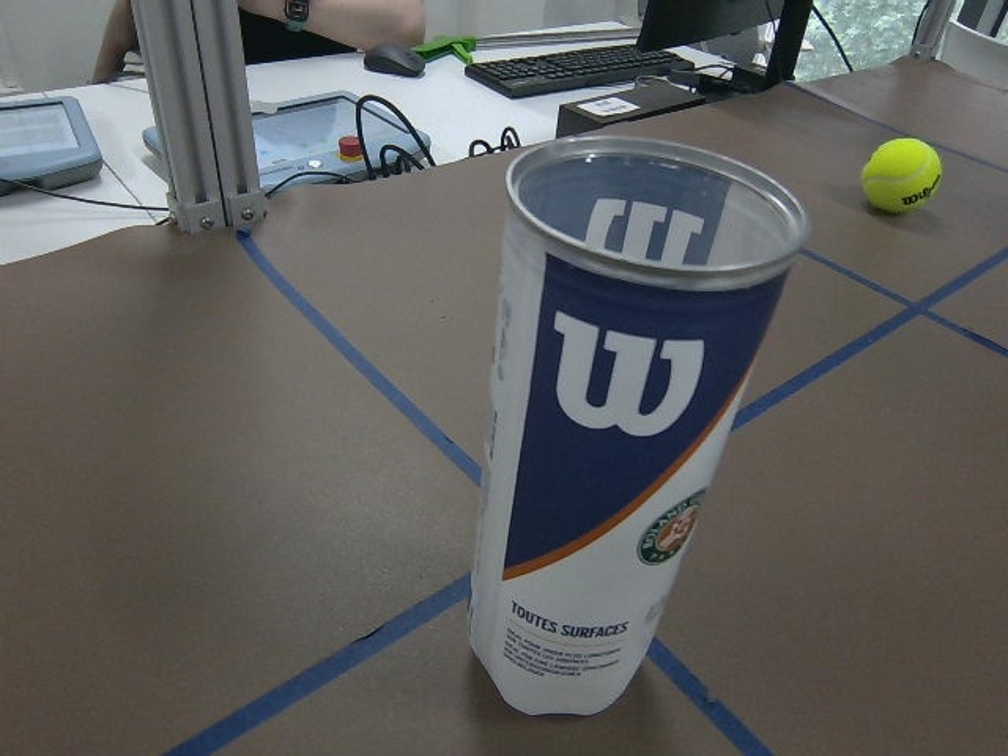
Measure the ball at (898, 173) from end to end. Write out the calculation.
Physical span ≈ 6.5 cm
Opposite edges: (869, 159), (934, 192)
Span in the image = √((934 − 869)² + (192 − 159)²) = 73 px
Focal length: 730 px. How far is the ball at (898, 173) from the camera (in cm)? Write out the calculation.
Distance from the camera = focal length × physical span ÷ span in the image = 730 × 6.5 ÷ 73 = 65.0 cm
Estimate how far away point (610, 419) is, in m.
0.185
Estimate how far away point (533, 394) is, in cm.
19.1
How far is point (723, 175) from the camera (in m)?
0.204
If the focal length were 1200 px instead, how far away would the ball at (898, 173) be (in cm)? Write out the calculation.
Distance from the camera = focal length × physical span ÷ span in the image = 1200 × 6.5 ÷ 73 = 106.8 cm
